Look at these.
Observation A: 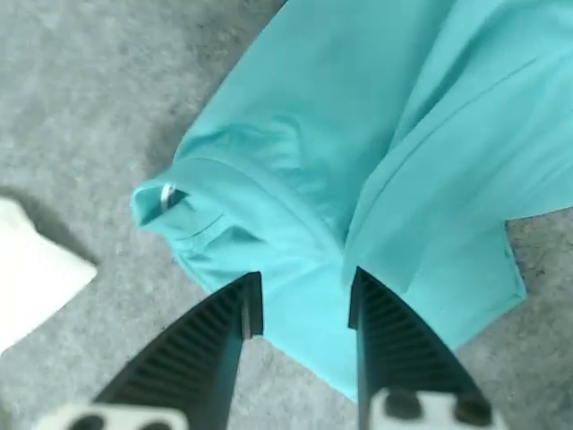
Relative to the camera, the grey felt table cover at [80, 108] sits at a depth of 0.195 m.
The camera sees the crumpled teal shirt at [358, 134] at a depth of 0.189 m.
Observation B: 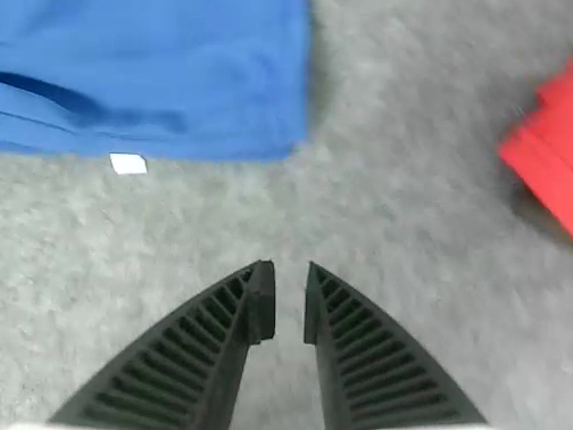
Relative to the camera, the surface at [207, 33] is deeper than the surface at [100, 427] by 0.154 m.
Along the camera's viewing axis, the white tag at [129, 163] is 0.247 m out.
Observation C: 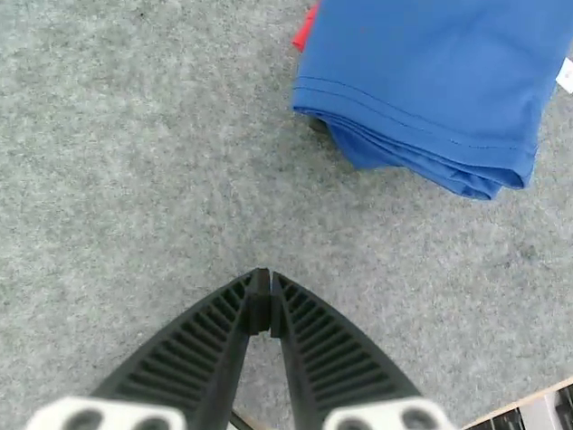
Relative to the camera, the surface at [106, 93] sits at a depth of 0.264 m.
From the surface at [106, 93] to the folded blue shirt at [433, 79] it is 0.201 m.
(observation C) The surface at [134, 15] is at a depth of 0.267 m.
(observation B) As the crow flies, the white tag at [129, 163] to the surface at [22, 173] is 0.050 m.
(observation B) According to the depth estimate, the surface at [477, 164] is 0.251 m from the camera.
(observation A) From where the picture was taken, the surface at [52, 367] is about 0.244 m away.
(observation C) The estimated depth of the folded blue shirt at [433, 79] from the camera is 0.236 m.
